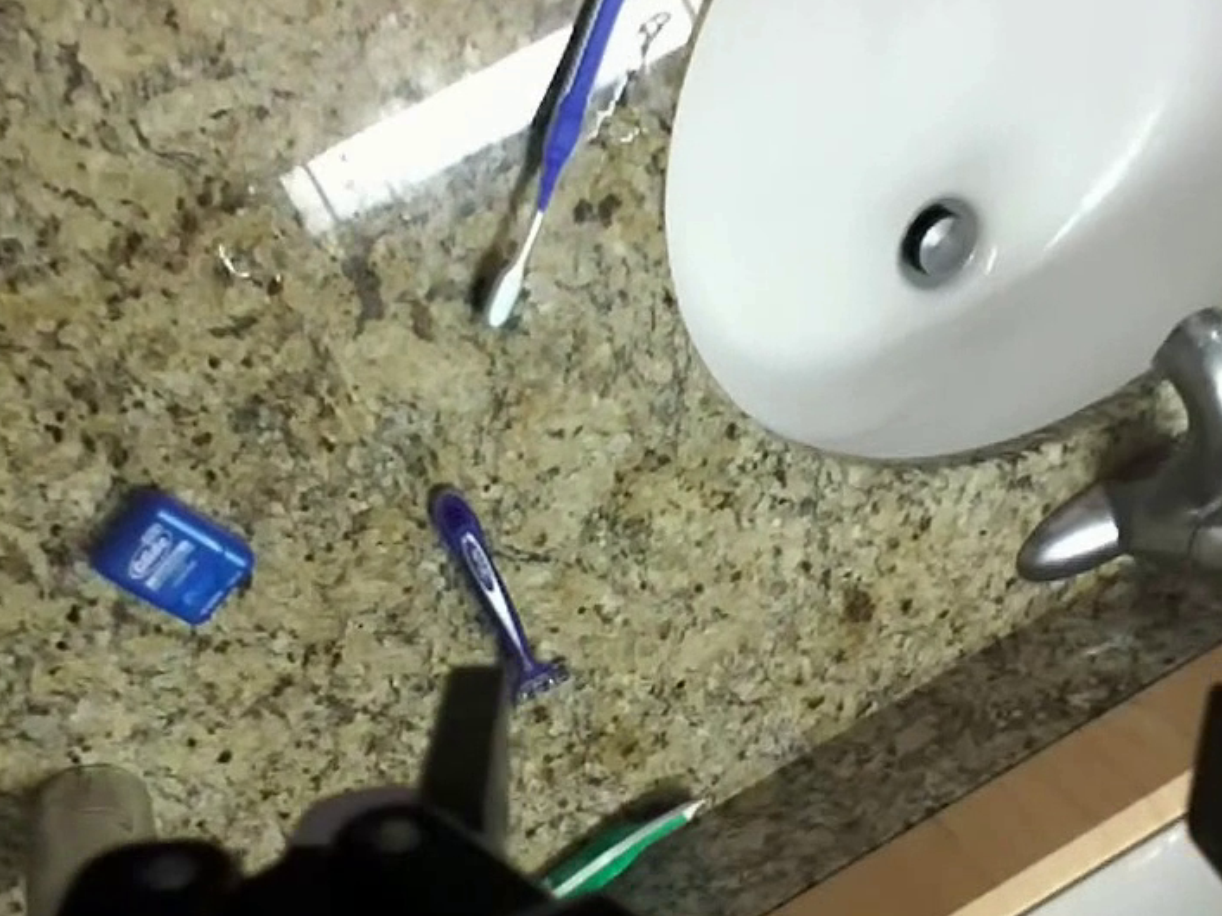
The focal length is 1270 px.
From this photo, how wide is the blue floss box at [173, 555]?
5.5 cm
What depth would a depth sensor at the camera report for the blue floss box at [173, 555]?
49.9 cm
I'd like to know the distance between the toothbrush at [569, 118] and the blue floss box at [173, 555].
23.0 cm
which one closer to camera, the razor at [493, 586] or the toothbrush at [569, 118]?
the toothbrush
